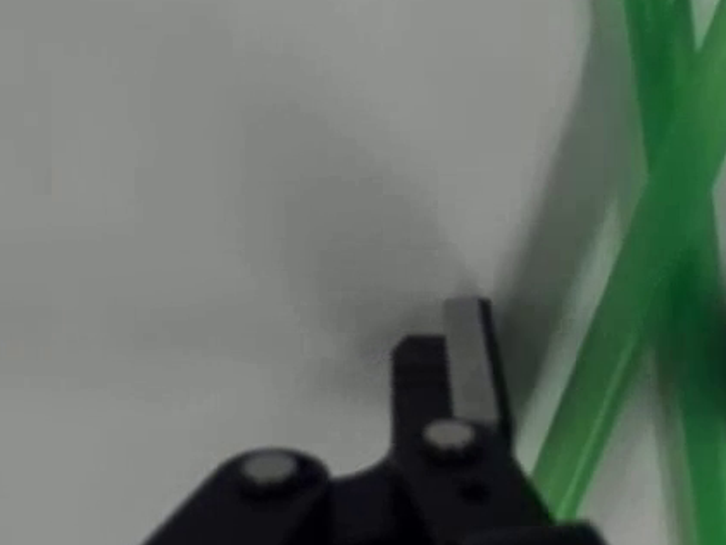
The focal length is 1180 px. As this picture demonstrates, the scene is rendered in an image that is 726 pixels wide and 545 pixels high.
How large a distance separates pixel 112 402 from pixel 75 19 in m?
0.054

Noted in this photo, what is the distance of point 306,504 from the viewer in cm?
11.4

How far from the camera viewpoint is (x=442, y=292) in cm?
16.2

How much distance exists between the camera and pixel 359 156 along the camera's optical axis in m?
0.154

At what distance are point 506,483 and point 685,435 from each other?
0.058m

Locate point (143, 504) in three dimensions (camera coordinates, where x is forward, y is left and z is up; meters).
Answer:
(0.174, 0.032, -0.034)

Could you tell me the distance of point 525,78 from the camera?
0.150 meters

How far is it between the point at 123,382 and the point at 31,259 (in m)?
0.021

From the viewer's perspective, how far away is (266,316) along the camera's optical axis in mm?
163

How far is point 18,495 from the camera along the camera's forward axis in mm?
173

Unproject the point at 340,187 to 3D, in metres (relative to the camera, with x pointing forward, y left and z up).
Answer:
(0.156, 0.003, 0.011)

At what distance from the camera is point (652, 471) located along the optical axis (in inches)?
6.85

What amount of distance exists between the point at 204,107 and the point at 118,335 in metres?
0.035

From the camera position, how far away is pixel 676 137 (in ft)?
0.487

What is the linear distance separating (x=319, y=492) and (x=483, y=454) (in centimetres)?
1.8

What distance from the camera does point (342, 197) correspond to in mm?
156

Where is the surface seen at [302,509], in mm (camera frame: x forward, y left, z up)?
(114, 6, -23)
